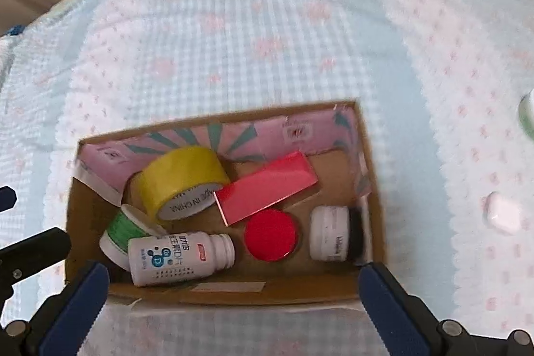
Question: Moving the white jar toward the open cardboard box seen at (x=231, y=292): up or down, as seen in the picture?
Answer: Down

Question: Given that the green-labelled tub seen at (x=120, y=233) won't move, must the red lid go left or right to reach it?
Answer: Left

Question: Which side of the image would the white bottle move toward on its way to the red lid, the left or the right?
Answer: Right

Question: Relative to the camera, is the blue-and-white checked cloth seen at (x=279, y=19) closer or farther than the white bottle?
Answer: Farther

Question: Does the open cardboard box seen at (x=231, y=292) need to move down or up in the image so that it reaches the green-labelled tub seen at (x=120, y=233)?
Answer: Up

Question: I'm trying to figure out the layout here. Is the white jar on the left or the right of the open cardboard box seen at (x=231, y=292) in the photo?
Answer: Right

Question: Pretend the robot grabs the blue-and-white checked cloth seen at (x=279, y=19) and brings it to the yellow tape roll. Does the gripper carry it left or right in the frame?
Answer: Left

